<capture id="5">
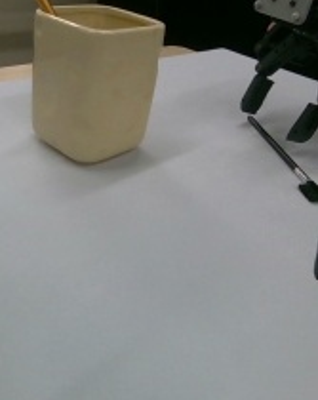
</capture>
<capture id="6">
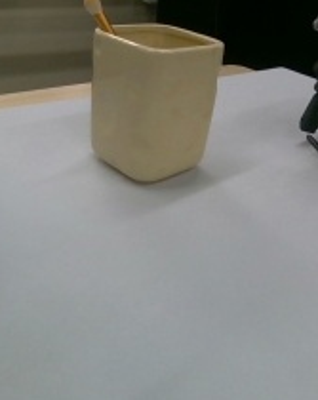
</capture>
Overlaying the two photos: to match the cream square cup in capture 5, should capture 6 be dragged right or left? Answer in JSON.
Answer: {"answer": "left"}
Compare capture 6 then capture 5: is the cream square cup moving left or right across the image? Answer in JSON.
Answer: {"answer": "left"}
